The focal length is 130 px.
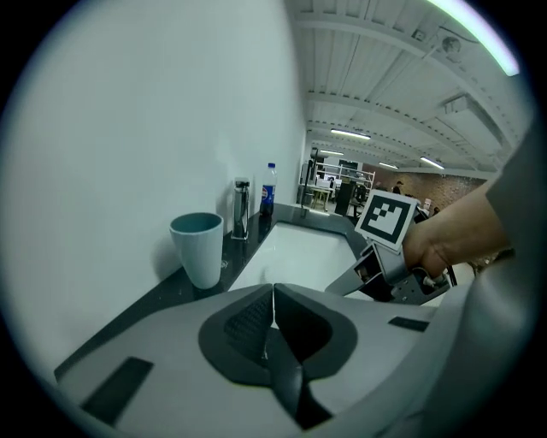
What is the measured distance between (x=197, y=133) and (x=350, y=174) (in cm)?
638.0

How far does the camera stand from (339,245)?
54.0cm

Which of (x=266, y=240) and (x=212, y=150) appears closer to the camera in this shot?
(x=212, y=150)

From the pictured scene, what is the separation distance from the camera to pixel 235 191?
0.41 metres

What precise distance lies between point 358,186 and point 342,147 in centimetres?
197.1

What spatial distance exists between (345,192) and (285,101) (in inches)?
184.94

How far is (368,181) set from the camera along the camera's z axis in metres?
5.00

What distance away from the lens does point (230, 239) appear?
1.468 feet

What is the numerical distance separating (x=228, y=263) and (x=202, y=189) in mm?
219

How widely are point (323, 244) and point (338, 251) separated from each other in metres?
0.07

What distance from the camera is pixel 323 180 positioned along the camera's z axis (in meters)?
5.11

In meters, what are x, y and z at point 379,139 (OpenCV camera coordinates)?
(4.047, -3.104, 3.730)

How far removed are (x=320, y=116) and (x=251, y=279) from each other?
5391 millimetres

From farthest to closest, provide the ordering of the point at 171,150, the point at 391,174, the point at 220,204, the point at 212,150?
the point at 391,174
the point at 220,204
the point at 212,150
the point at 171,150

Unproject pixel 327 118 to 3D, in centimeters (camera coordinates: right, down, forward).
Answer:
(190.0, -360.9, 376.4)

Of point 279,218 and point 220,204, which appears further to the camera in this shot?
point 279,218

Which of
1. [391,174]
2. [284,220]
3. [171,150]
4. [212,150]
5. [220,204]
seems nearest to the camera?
[171,150]

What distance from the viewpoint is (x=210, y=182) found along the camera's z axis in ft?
1.15

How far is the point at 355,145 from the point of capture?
4716mm

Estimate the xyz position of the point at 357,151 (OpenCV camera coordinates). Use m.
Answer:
(3.820, -3.093, 4.976)

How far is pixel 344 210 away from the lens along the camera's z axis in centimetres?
494.6

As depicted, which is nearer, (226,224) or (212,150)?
(212,150)

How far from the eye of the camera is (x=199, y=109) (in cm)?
23.1
